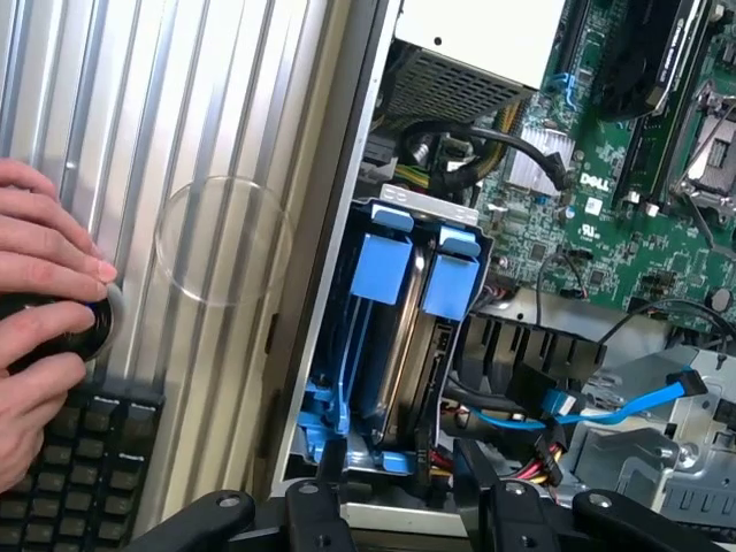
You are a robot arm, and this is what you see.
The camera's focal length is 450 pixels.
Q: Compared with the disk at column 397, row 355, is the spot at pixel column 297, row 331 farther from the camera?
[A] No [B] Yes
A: A
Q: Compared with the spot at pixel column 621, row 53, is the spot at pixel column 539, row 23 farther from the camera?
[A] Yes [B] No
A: B
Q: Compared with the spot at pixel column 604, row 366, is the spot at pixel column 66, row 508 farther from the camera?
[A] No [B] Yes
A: A
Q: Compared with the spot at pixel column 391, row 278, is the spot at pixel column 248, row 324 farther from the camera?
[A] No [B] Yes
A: B
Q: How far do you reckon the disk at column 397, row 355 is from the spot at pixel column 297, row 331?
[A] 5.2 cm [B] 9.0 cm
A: A
